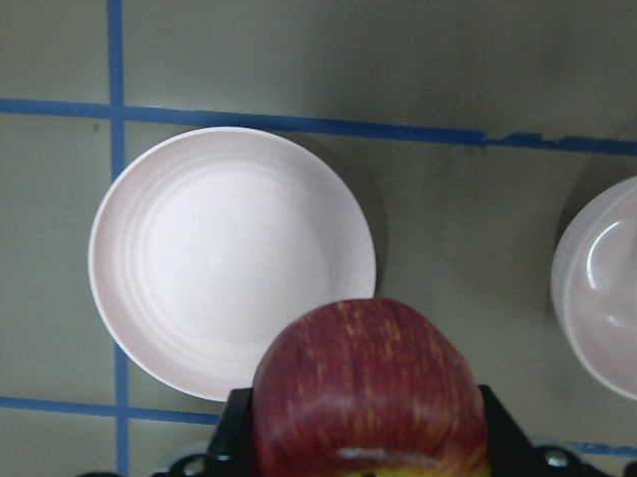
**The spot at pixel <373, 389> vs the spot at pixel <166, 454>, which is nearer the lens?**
spot at pixel <373, 389>

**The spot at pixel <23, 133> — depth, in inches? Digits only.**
13.2

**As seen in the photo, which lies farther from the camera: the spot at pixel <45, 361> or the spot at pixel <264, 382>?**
spot at pixel <45, 361>

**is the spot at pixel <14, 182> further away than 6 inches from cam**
yes

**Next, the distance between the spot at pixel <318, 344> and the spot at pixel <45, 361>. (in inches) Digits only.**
13.4

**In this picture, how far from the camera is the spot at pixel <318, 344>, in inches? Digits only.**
5.1

